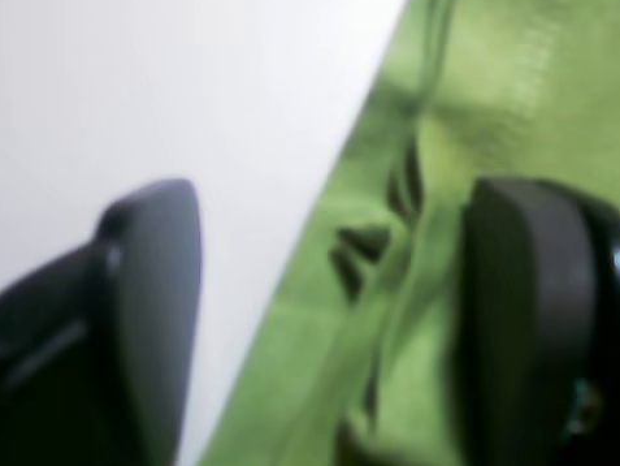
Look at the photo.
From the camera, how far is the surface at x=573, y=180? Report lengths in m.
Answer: 0.121 meters
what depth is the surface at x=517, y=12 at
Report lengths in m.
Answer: 0.126 meters
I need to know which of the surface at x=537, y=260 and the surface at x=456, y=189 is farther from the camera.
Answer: the surface at x=456, y=189
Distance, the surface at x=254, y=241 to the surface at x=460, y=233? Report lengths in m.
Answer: 0.036 meters
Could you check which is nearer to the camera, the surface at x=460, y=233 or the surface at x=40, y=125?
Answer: the surface at x=460, y=233
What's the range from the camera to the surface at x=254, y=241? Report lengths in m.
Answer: 0.126 meters
